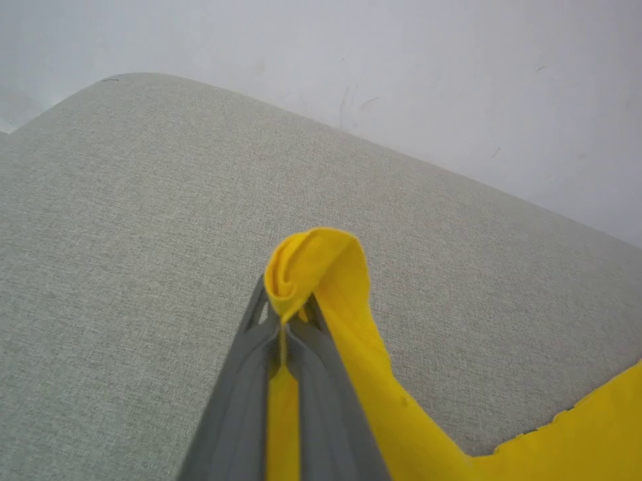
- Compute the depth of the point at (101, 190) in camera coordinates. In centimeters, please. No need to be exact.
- About 22 cm.
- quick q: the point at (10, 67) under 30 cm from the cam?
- No
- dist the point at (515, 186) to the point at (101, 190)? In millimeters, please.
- About 642 mm apart.
